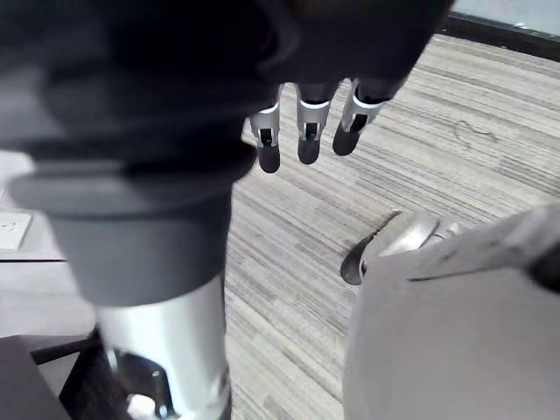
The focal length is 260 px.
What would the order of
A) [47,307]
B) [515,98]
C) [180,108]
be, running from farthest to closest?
[47,307], [515,98], [180,108]

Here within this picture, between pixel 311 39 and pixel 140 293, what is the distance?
7.1 cm

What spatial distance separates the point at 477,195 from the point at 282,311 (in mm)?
498

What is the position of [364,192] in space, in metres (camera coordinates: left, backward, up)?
(-0.218, -0.629, 0.064)

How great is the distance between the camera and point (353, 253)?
61.2cm

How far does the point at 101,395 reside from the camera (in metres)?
0.758

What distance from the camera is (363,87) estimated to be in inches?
4.19

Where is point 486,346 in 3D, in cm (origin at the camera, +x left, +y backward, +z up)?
(-12.5, -15.4, -7.4)

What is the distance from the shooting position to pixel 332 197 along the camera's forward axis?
0.660 metres

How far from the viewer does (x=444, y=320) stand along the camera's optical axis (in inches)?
7.23

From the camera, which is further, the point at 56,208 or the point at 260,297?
the point at 260,297

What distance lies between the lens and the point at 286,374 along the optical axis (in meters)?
0.629

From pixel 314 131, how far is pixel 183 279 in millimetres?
128

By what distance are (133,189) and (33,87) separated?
0.020 m

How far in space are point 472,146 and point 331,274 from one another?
407 millimetres

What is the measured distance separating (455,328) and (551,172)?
1.788 feet

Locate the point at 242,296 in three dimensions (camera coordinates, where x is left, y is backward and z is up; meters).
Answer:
(0.082, -0.715, -0.207)

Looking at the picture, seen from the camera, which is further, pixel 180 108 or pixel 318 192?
pixel 318 192

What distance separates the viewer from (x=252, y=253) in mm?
726

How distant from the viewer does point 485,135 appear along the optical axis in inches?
21.64

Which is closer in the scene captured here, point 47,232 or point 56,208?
point 56,208

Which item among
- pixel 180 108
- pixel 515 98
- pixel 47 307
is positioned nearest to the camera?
pixel 180 108

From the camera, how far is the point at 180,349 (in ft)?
0.233
